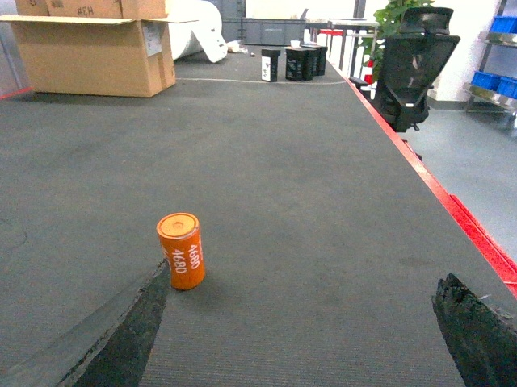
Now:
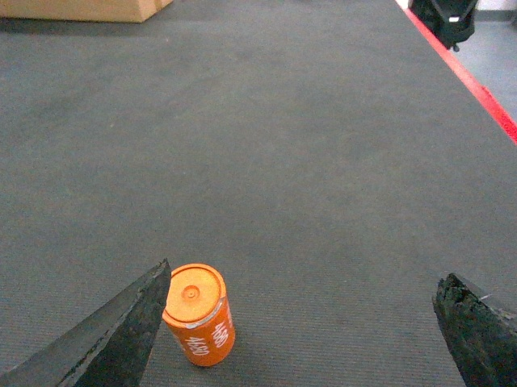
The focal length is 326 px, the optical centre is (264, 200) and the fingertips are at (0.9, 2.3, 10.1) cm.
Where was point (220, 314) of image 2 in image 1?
[194, 236]
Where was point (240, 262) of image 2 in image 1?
[213, 237]
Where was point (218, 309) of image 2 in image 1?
[193, 232]
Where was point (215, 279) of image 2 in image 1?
[192, 219]
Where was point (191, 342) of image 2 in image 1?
[176, 255]
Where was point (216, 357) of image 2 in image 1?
[191, 280]
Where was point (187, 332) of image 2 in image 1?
[173, 243]
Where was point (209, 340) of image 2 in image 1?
[187, 257]
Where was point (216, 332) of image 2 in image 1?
[192, 251]
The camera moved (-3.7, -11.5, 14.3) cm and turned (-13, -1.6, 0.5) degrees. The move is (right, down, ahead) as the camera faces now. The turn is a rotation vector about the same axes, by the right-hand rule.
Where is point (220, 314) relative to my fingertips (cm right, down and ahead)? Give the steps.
Match in image 1: (194, 236)
Lens distortion: small
Without the rotation = (194, 236) rotated by (13, 1.6, -0.5) degrees = (203, 162)
Parallax in y = 162 − 314 = -152 px
Pixels from centre = 162 − 200 = -38 px
Depth = (focal length × move down − pixels from centre × move ahead) ÷ parallax = (326 × (-11.5) − (-38) × 14.3) ÷ (-152) = (-3749 − (-543.4)) ÷ (-152) = -3205.6 ÷ (-152) = 21.1 cm
Right of the camera = (x − centre x) × depth ÷ focal length = (220 − 264) × 21.1 ÷ 326 = -2.8 cm
Down from the camera = (y − centre y) × depth ÷ focal length = (314 − 200) × 21.1 ÷ 326 = 7.4 cm
From the fingertips = (right, down, depth) − fingertips = (-2.8, 7.4, 21.1) − (0.9, 2.3, 10.1) = (-3.7, 5.1, 11.0) cm
Between the fingers? no
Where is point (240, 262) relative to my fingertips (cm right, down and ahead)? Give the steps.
Match in image 1: (213, 237)
Lens distortion: small
Without the rotation = (213, 237) rotated by (13, 1.6, -0.5) degrees = (222, 163)
Parallax in y = 163 − 262 = -99 px
Pixels from centre = 163 − 200 = -37 px
Depth = (focal length × move down − pixels from centre × move ahead) ÷ parallax = (326 × (-11.5) − (-37) × 14.3) ÷ (-99) = (-3749 − (-529.1)) ÷ (-99) = -3219.9 ÷ (-99) = 32.5 cm
Right of the camera = (x − centre x) × depth ÷ focal length = (240 − 264) × 32.5 ÷ 326 = -2.4 cm
Down from the camera = (y − centre y) × depth ÷ focal length = (262 − 200) × 32.5 ÷ 326 = 6.2 cm
From the fingertips = (right, down, depth) − fingertips = (-2.4, 6.2, 32.5) − (0.9, 2.3, 10.1) = (-3.3, 3.9, 22.4) cm
Between the fingers? no
